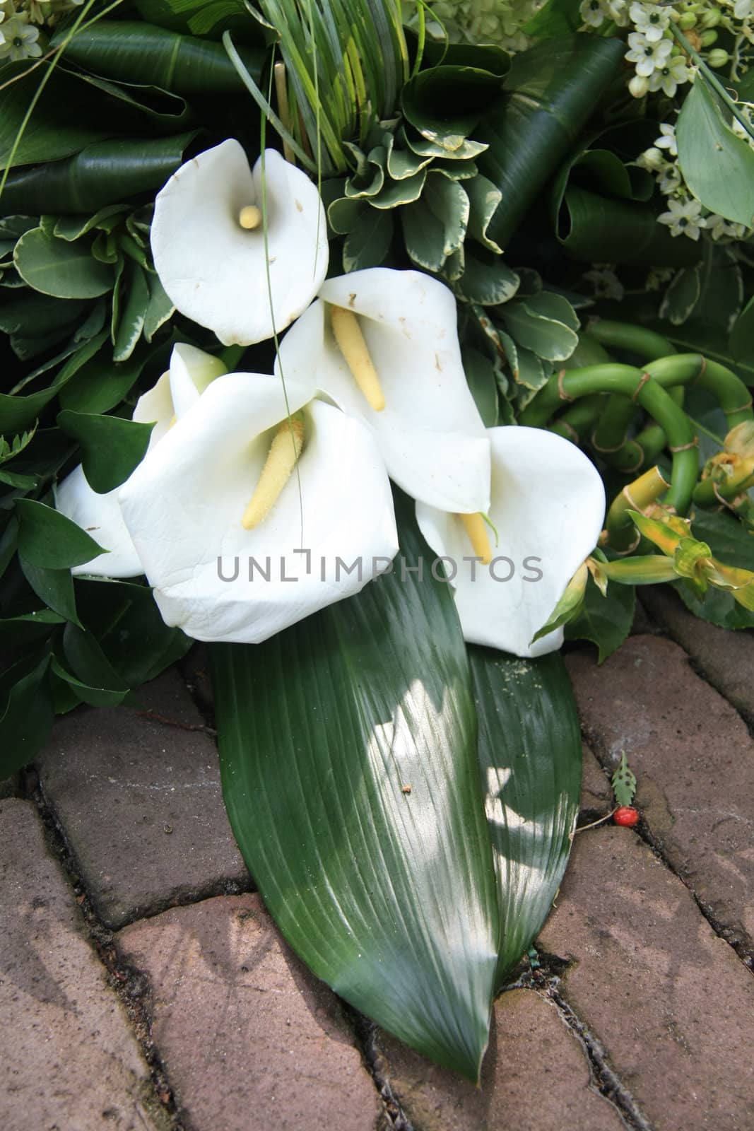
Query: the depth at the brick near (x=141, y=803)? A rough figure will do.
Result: roughly 52 centimetres
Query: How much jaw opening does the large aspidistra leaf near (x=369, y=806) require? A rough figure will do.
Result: roughly 10 centimetres
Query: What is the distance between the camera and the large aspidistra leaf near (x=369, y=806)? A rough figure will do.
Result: roughly 50 centimetres
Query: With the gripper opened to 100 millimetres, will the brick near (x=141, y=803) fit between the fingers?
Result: yes
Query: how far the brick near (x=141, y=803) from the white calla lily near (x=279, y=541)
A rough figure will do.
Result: roughly 12 centimetres
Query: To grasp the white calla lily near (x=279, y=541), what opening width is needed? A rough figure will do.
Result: roughly 10 centimetres
